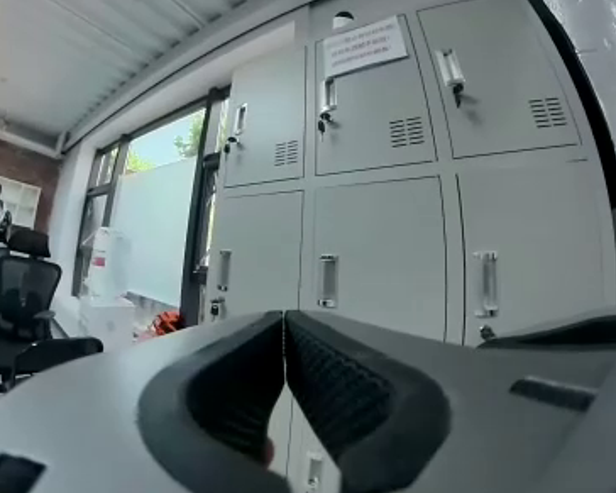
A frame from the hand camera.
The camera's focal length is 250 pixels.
the spot at pixel column 77, row 261 z distance from camera: 9 feet
straight-line distance the spot at pixel column 193, row 236 to the spot at pixel column 315, row 244: 5 feet
distant one of the spot at pixel column 78, row 136, the spot at pixel column 315, row 244: The spot at pixel column 78, row 136
measured depth of the spot at pixel column 78, row 290: 9 feet
